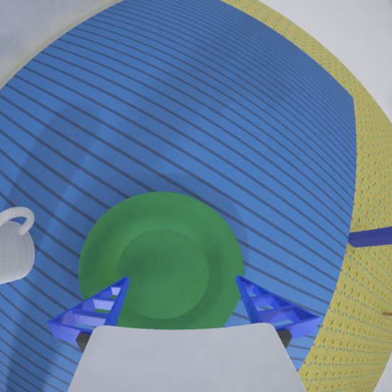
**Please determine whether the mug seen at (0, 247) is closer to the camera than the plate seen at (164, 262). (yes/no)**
yes

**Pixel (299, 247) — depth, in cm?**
Roughly 31.1 centimetres from the viewpoint.

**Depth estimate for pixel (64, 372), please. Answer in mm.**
Looks like 168 millimetres.

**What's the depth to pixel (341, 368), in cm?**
130.1 centimetres or so.

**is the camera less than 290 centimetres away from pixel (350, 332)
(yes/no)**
yes

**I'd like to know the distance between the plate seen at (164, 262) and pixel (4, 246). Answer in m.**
My estimate is 0.187 metres.

